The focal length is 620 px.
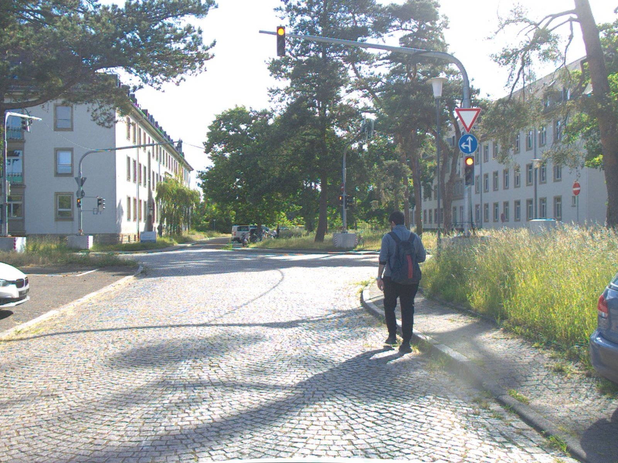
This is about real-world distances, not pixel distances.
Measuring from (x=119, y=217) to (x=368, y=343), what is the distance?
46.3 m

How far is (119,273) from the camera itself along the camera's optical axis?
69.6 feet

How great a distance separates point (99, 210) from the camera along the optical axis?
4185cm

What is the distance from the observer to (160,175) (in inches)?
2973

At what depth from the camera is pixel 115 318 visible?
10802 millimetres

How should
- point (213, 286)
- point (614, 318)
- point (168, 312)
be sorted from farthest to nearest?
1. point (213, 286)
2. point (168, 312)
3. point (614, 318)

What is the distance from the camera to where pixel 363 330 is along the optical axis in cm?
971

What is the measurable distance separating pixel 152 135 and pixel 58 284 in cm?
5467

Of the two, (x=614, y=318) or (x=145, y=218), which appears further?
(x=145, y=218)

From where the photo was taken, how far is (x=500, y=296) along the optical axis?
967 cm

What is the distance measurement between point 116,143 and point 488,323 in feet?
151

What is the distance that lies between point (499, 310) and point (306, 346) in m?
3.32

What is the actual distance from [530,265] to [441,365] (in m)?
3.36

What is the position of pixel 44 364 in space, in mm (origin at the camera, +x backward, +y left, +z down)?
(-7195, 3083, 1480)

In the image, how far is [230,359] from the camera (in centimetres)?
734

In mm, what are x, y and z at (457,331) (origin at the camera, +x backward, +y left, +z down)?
(-8908, -2100, 1347)

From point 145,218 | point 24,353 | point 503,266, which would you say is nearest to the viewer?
point 24,353

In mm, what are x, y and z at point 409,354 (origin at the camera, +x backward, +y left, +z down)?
(-7860, -1255, 1470)

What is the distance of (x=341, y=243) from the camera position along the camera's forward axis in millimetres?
40835

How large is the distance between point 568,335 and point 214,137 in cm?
5410

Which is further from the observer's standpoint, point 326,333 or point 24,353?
point 326,333

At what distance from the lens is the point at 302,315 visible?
11339 mm

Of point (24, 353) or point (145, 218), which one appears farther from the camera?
point (145, 218)
